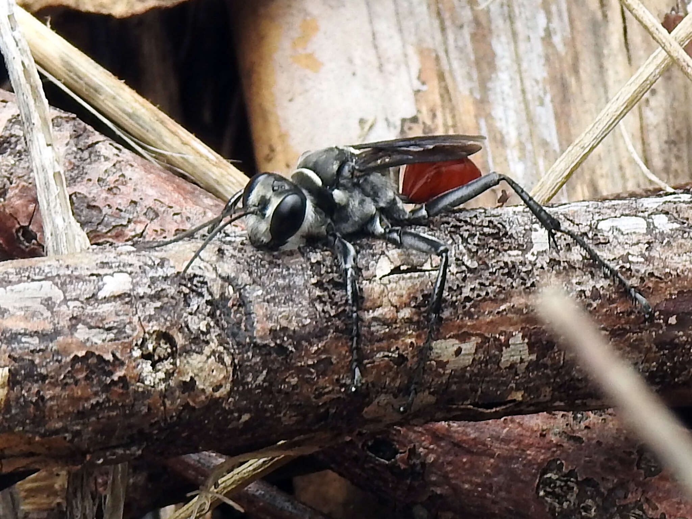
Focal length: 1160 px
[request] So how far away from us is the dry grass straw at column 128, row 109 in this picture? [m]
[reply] About 0.075 metres
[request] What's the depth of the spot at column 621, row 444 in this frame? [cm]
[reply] About 5.8 centimetres
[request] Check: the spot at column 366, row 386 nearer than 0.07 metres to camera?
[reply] Yes
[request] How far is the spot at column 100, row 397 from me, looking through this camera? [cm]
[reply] About 4.6 centimetres
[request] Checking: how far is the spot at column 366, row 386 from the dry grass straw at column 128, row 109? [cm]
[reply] About 3.2 centimetres
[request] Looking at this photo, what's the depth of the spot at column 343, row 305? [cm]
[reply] About 5.0 centimetres
